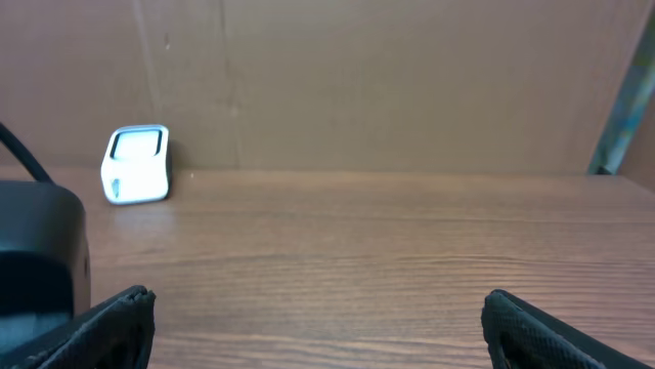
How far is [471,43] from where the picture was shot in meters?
0.525

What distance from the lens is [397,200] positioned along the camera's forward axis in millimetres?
532

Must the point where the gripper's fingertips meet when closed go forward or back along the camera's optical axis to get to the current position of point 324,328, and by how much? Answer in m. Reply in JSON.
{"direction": "forward", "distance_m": 0.214}

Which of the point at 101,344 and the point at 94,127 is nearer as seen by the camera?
the point at 101,344

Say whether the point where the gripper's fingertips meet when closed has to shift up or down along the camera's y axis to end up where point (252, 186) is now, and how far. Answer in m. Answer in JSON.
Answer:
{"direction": "up", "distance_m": 0.030}

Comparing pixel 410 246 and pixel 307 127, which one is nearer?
pixel 410 246

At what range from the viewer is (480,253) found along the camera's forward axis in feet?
1.346

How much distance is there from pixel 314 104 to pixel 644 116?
565mm

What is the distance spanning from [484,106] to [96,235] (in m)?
0.627

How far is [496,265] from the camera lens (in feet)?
1.274

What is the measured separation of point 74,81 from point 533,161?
84.2 centimetres

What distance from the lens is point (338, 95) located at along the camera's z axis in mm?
571

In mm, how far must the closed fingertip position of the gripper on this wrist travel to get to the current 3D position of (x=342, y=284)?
277

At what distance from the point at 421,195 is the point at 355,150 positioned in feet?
0.479

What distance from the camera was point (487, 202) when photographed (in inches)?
20.77

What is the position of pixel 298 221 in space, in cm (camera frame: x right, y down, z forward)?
(-3.7, 5.5, 47.3)

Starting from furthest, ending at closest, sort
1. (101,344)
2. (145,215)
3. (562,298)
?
(145,215) → (562,298) → (101,344)

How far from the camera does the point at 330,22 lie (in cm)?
52.1

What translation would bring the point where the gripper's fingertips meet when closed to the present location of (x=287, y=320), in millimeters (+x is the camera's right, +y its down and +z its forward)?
(-36, 96, 222)

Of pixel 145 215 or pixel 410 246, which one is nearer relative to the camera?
pixel 410 246

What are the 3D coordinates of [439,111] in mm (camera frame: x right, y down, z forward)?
(200, -124, 575)

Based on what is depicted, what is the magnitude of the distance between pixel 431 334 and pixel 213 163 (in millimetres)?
491

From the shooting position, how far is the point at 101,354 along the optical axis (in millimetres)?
73

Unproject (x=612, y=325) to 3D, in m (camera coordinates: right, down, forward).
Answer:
(0.274, 0.135, 0.313)

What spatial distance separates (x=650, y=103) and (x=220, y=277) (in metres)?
0.728

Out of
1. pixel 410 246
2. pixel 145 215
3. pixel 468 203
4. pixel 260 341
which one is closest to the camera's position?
pixel 260 341

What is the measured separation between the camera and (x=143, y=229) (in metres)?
0.455
